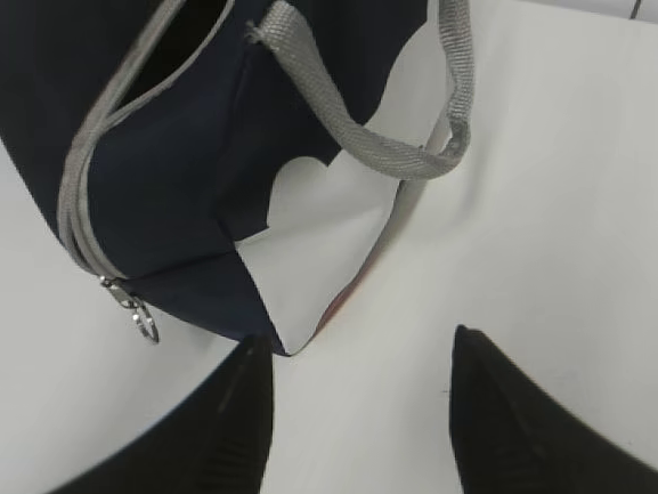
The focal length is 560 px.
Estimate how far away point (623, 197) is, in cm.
37.0
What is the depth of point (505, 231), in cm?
36.8
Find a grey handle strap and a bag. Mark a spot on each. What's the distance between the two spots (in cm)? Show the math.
Grey handle strap: pixel (285, 33), depth ≈ 18.8 cm
Bag: pixel (196, 143), depth ≈ 19.3 cm
Difference in the image plane ≈ 4.7 cm
Depth difference = 19.3 − 18.8 = 0.5 cm
Distance = √(difference in the image plane² + depth difference²) = √(4.7² + 0.5²) = 4.7 cm
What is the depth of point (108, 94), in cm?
20.5
